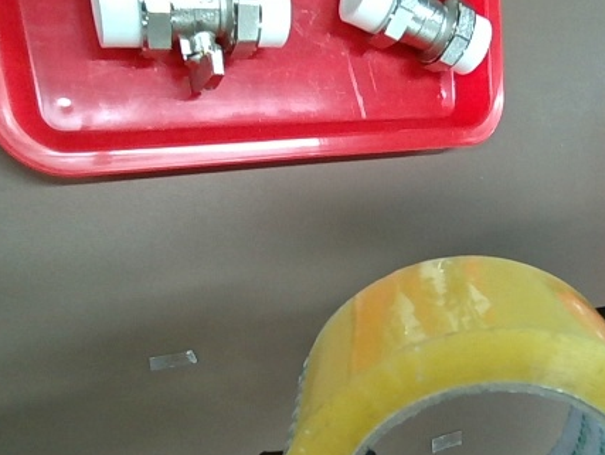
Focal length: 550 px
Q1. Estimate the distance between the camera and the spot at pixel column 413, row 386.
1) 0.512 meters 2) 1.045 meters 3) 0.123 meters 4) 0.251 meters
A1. 3)

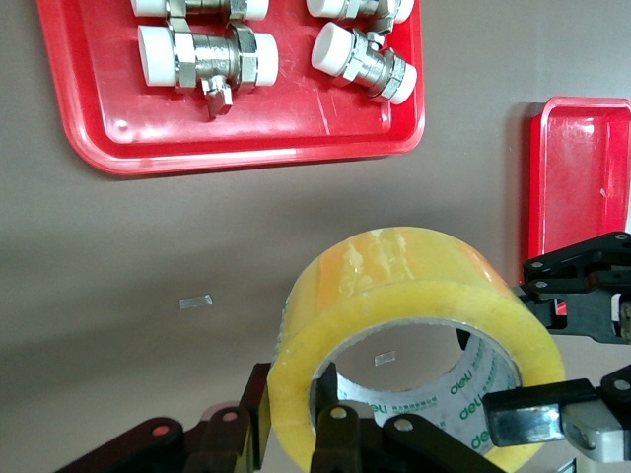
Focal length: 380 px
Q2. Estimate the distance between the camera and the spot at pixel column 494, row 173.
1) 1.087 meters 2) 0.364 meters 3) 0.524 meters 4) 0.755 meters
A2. 3)

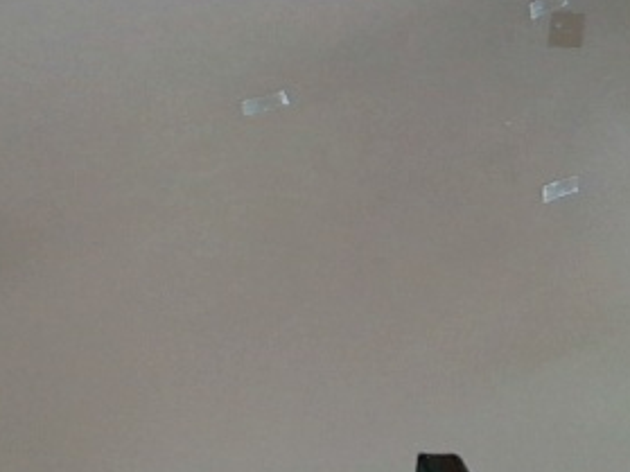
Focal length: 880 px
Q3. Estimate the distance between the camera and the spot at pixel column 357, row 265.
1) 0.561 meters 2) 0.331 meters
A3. 1)

